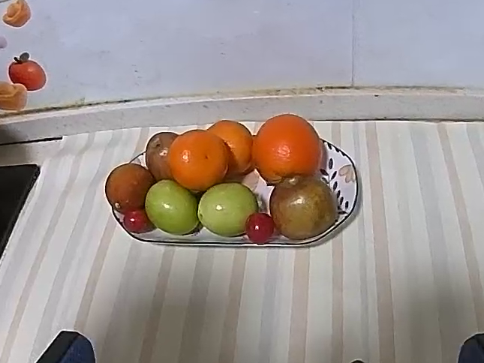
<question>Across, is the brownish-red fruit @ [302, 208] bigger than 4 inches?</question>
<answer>No.</answer>
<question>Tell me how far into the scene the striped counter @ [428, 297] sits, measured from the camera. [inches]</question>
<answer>~16.9 inches.</answer>
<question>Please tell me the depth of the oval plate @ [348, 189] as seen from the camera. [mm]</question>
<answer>~497 millimetres.</answer>
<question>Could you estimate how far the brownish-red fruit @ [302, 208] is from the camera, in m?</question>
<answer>~0.435 metres.</answer>
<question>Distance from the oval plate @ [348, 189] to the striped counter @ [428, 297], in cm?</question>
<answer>~14.5 centimetres.</answer>
